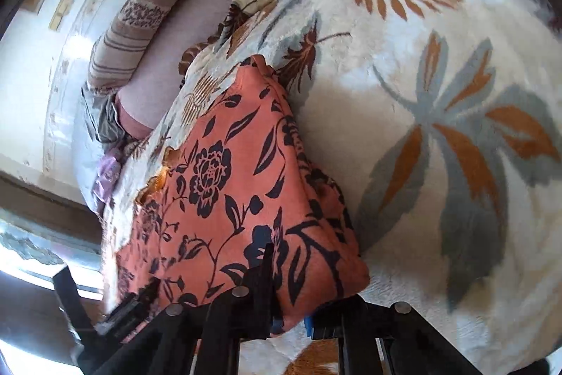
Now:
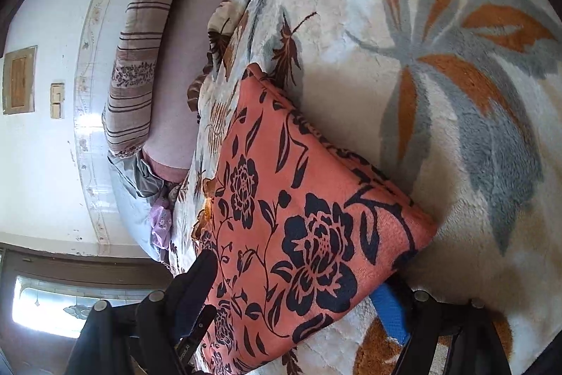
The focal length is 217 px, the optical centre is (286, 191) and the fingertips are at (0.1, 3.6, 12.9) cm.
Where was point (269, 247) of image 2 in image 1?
[227, 246]
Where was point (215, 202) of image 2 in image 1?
[174, 176]
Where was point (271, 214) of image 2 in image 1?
[237, 214]
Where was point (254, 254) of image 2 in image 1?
[205, 246]
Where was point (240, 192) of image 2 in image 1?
[205, 177]
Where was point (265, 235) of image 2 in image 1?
[224, 232]
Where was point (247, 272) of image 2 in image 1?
[191, 260]
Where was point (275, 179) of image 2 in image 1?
[251, 180]
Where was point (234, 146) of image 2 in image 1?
[209, 126]
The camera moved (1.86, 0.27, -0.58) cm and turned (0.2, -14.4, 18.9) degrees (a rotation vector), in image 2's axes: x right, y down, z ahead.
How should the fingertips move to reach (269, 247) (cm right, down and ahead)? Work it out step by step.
Match in image 1: (227, 246)
Lens distortion: too large to triangulate
Depth by eye ≈ 15.9 cm
Right of the camera ≈ -1.2 cm
Down from the camera ≈ 4.3 cm
From the fingertips = (right, down, depth) - fingertips = (-1.2, 4.3, 15.9) - (0.1, 3.6, 12.9) = (-1.3, 0.7, 3.0) cm
Would closing now pinch that exact spot? no
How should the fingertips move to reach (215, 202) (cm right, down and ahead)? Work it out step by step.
Match in image 1: (174, 176)
Lens distortion: too large to triangulate
Depth by eye ≈ 28.7 cm
Right of the camera ≈ -9.7 cm
Down from the camera ≈ 1.5 cm
From the fingertips = (right, down, depth) - fingertips = (-9.7, 1.5, 28.7) - (0.1, 3.6, 12.9) = (-9.8, -2.1, 15.8) cm
Would closing now pinch that exact spot? no
